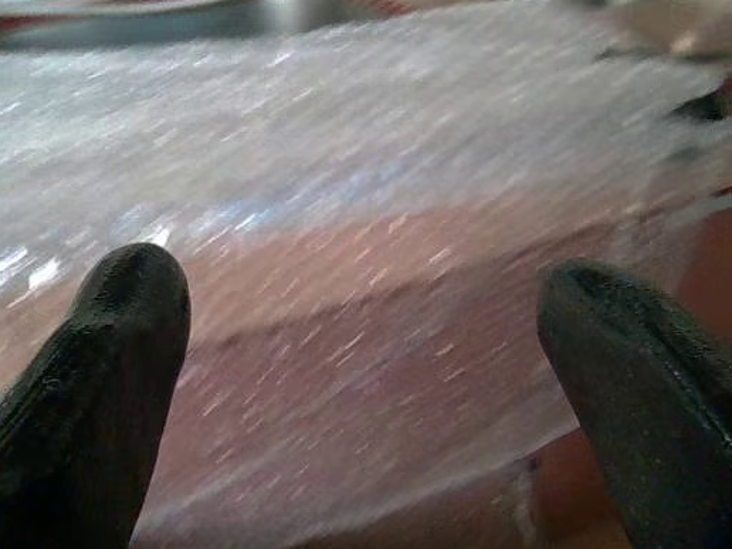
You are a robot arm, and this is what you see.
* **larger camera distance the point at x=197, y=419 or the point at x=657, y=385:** the point at x=197, y=419
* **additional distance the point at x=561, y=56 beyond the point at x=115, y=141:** 7.0 cm
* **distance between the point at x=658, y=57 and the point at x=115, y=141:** 29.1 cm
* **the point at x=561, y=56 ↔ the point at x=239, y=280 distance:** 21.5 cm
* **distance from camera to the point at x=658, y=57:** 32.5 cm
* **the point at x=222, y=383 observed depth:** 28.8 cm
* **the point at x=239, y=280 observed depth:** 24.5 cm
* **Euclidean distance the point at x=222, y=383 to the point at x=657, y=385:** 24.4 cm
